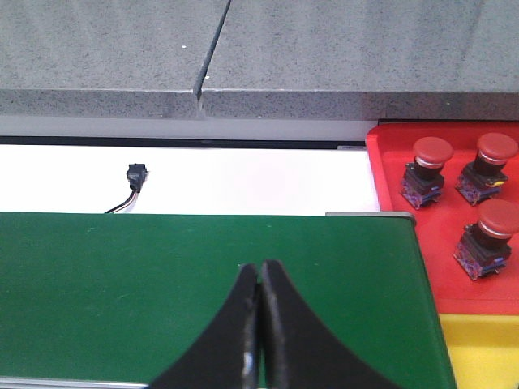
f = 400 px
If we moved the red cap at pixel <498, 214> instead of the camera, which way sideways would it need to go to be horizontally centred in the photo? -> Left
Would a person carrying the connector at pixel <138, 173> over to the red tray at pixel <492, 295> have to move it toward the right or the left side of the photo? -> Right
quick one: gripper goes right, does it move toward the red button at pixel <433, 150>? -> Yes
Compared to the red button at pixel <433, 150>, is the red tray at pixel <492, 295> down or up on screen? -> Down
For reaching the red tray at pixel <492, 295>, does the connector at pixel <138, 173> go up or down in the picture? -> Down
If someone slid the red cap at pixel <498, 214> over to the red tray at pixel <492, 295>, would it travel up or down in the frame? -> Down
